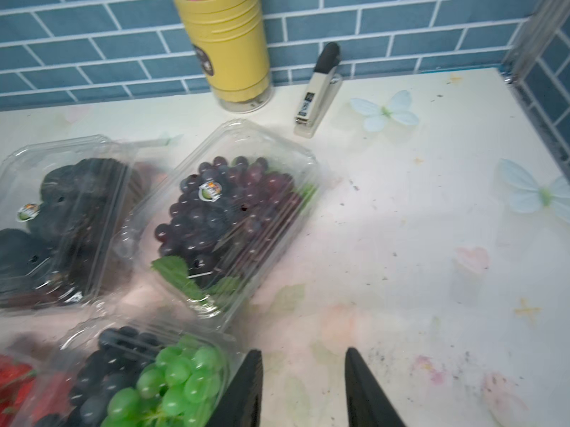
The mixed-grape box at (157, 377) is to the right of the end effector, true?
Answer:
No.
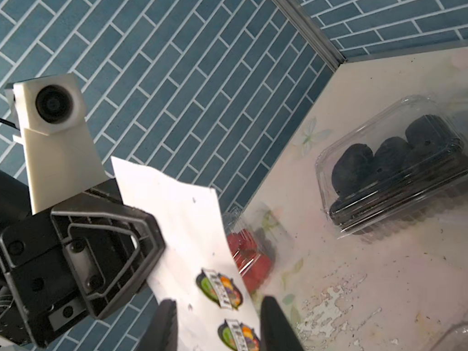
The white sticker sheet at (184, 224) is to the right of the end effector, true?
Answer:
No.
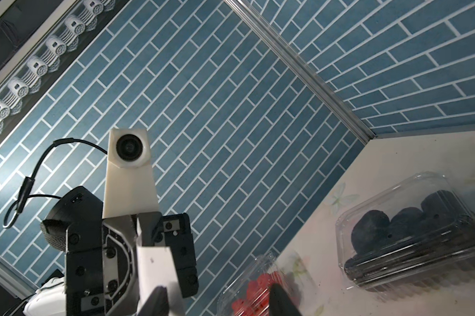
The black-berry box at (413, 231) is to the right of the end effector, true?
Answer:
Yes.
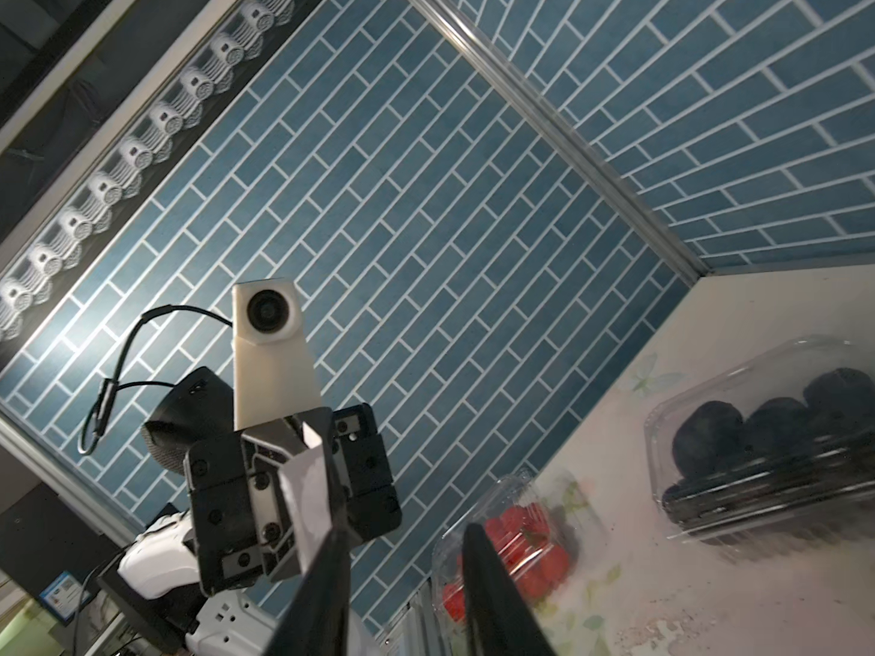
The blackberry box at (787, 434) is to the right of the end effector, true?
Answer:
Yes.
